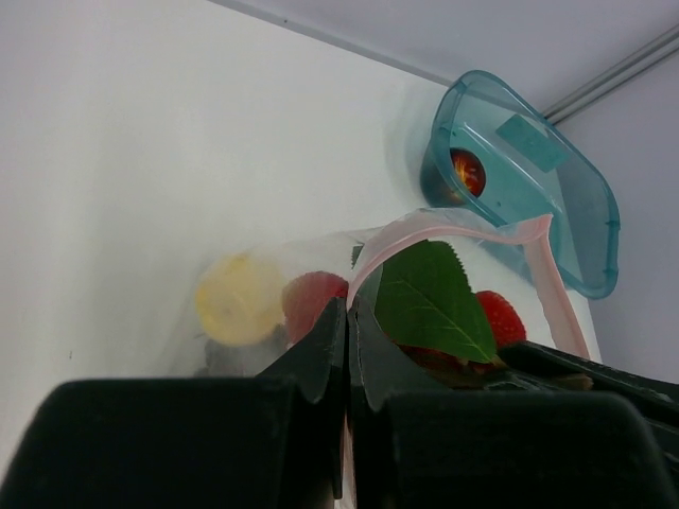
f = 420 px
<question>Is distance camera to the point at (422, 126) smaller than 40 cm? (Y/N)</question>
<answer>N</answer>
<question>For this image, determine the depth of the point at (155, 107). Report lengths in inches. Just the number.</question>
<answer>17.2</answer>
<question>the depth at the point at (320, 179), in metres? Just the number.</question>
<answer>0.513</answer>
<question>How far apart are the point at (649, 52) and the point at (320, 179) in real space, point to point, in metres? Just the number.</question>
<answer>0.618</answer>
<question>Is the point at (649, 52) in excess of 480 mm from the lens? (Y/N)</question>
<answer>Y</answer>
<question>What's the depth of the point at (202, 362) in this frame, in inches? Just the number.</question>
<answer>15.1</answer>
